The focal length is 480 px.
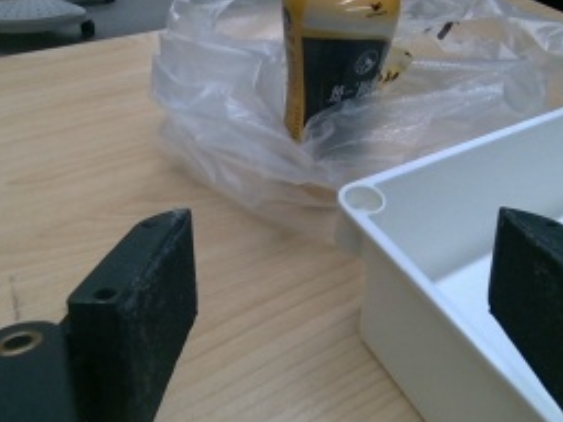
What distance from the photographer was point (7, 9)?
1.619 meters

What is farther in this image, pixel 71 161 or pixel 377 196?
pixel 71 161

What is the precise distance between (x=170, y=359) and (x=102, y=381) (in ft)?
0.055

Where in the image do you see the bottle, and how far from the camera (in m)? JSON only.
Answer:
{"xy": [339, 31], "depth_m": 0.222}

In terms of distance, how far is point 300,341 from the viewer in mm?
232

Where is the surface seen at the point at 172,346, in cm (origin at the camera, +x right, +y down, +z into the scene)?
(-1.9, 2.4, 8.6)

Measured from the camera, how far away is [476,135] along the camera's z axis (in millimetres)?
225

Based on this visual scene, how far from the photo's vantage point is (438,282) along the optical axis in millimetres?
258

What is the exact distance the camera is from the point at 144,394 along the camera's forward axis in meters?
0.074

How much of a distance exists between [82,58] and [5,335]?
0.417 metres

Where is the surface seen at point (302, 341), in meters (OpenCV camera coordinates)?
(0.010, 0.064, 0.233)

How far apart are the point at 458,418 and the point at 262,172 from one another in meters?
0.128

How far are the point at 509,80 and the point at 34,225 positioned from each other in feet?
0.880

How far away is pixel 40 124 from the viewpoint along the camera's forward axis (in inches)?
13.83

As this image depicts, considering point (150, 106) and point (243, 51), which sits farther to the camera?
point (150, 106)

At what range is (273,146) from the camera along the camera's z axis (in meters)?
0.208

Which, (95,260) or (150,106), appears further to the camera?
(150,106)

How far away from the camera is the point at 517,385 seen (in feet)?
0.433
